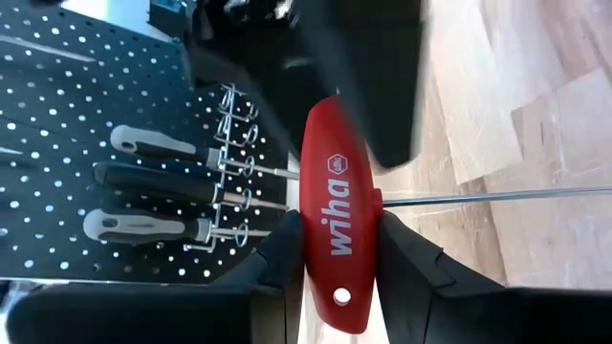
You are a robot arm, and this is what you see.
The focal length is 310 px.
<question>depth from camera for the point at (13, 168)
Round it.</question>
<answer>29 cm.</answer>
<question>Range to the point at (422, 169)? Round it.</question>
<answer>24 cm.</answer>
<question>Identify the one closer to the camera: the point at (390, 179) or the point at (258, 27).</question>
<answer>The point at (258, 27).</answer>
